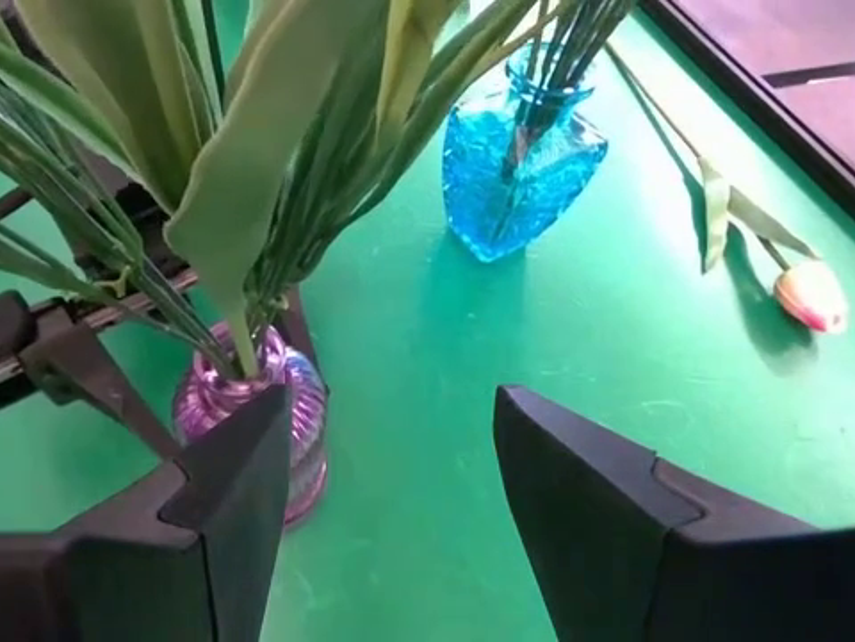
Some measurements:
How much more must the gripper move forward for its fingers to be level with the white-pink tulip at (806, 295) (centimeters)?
~23.9 cm.
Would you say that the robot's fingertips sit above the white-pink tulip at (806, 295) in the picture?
No.
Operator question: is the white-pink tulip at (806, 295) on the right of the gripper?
Yes.
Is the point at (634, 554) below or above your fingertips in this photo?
Below.
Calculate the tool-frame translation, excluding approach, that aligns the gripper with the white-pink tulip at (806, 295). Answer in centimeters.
26.8 cm to the right, 5.5 cm down.
